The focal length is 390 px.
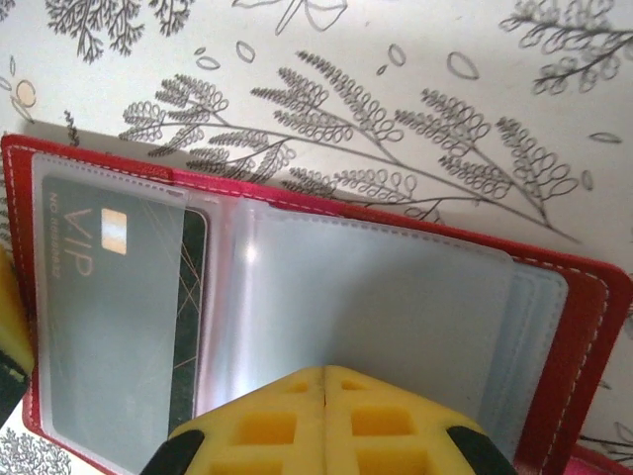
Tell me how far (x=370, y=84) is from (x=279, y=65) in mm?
21

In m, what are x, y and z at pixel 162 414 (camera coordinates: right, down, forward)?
(-0.046, 0.052, 0.113)

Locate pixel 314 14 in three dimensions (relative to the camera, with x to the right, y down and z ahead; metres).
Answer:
(-0.001, -0.048, 0.082)

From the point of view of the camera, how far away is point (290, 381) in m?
0.081

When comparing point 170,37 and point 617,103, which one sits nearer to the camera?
point 617,103

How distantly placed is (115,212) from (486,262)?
93 mm

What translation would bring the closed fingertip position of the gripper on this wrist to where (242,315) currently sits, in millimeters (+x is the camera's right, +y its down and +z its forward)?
(-21, -16, 5)

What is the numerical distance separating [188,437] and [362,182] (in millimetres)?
59

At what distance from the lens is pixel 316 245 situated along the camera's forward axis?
88 mm

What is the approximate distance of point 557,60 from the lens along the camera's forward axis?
70 millimetres

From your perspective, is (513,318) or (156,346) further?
(156,346)

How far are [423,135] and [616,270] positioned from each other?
0.149 ft

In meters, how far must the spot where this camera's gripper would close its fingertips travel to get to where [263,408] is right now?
0.025

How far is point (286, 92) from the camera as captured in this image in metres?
0.087

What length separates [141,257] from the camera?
103 millimetres

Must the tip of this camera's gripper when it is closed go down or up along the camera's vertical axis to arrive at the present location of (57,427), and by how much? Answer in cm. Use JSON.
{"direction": "down", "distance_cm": 2.9}

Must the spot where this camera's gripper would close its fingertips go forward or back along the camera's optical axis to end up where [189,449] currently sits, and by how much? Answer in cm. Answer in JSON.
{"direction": "back", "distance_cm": 3.4}

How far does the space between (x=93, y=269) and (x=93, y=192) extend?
0.022 meters

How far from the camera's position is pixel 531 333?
0.078 metres

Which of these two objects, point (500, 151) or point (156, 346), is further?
point (156, 346)

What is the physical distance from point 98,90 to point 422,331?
4.08 inches

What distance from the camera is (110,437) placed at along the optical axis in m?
0.122

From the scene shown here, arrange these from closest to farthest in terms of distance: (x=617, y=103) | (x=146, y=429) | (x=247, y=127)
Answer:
(x=617, y=103) < (x=247, y=127) < (x=146, y=429)

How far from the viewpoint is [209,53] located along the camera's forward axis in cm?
9.1

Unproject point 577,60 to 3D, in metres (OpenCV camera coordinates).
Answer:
(0.047, -0.032, 0.069)

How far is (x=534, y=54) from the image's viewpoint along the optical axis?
0.071m

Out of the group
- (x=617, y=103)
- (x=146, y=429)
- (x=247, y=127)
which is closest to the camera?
(x=617, y=103)
